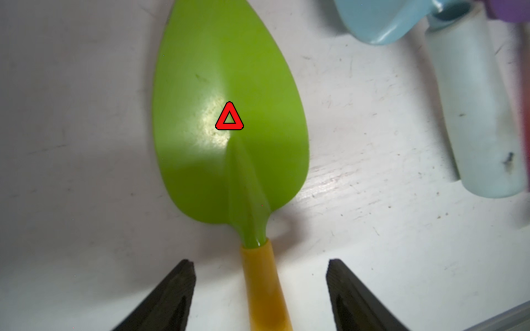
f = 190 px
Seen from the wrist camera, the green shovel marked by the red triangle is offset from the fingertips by 0.6 inches left.
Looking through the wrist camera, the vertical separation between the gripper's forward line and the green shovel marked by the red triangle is 2.7 inches up.
